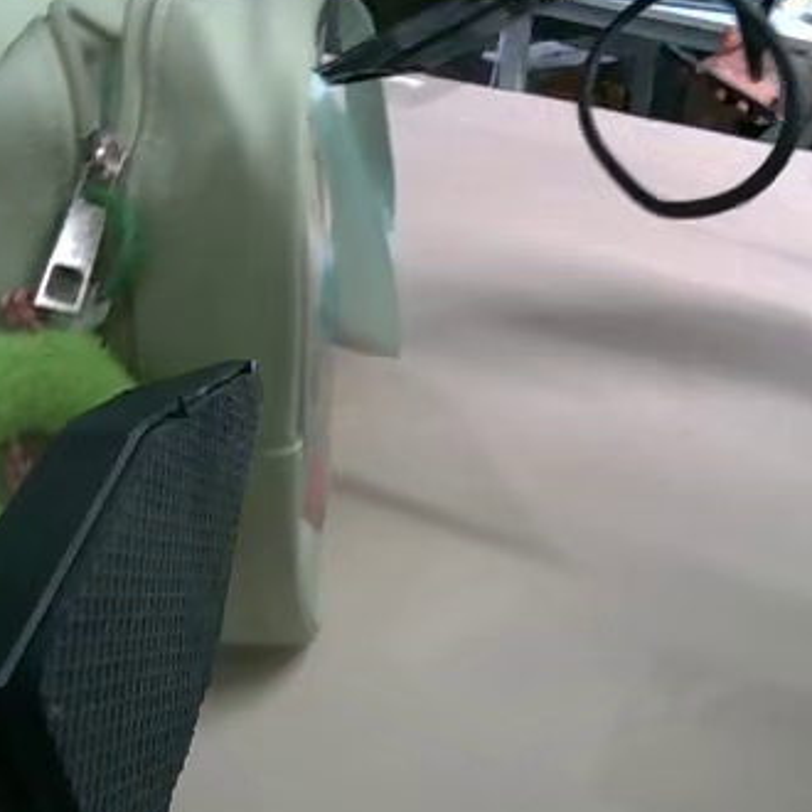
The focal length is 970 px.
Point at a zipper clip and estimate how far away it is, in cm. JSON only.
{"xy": [75, 249], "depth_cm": 18.2}
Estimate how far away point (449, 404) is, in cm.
36.5
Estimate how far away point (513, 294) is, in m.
0.453
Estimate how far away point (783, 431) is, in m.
0.371
